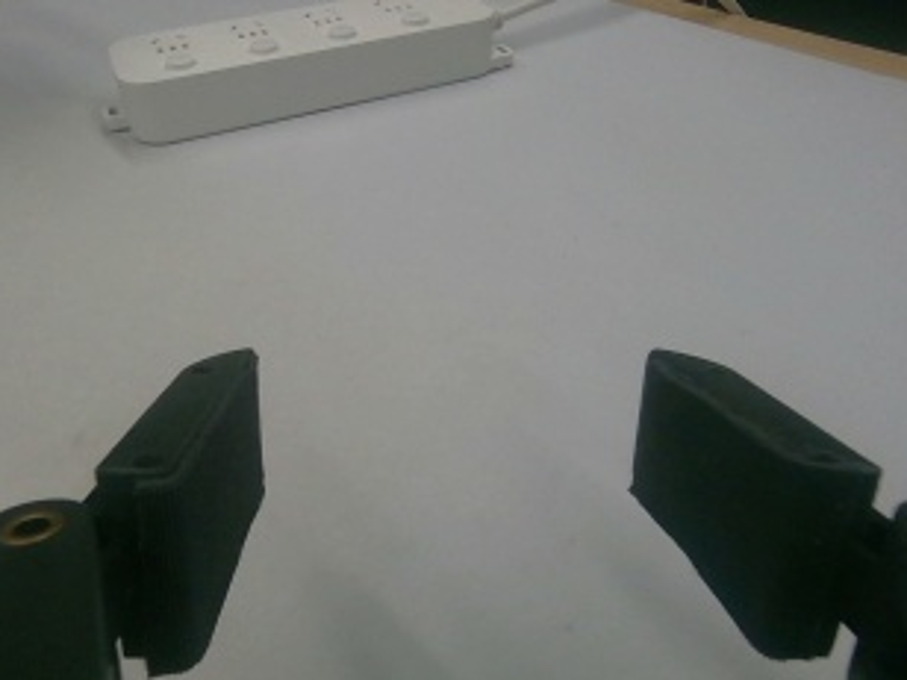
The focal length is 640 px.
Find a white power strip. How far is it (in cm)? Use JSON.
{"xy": [231, 75], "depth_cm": 30.8}
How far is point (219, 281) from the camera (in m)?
0.238
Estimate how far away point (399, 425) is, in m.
0.187
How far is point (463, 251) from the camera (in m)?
0.246
